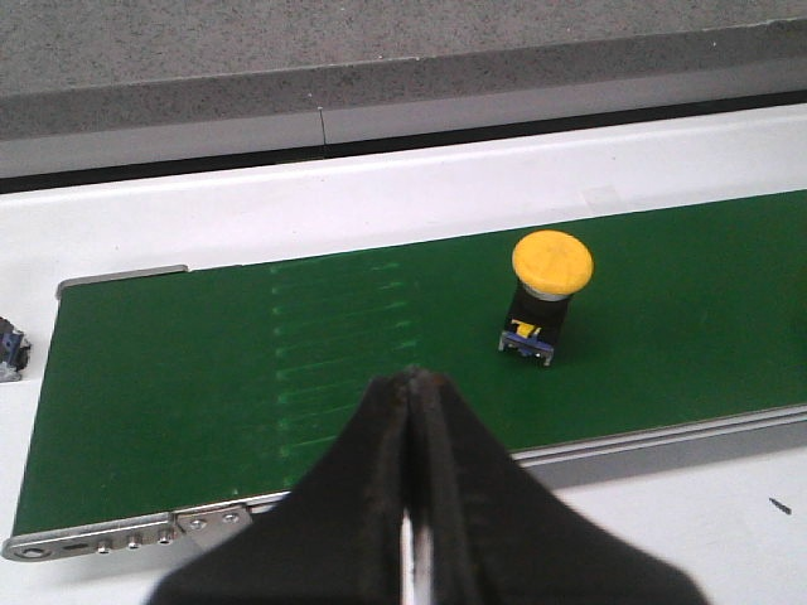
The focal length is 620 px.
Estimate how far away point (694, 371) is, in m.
0.35
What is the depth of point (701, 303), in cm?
38.1
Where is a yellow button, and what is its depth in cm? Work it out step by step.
Position in the image: (552, 264)
Edge pixels: (512, 255), (592, 269)
Size in pixels = sqrt((592 - 512)^2 + (269 - 255)^2) = 81 px
Real size ≈ 3.9 cm
Depth = focal length * real size / size in pixels = 620 * 3.9 / 81 = 29.9 cm
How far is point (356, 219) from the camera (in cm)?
51.5
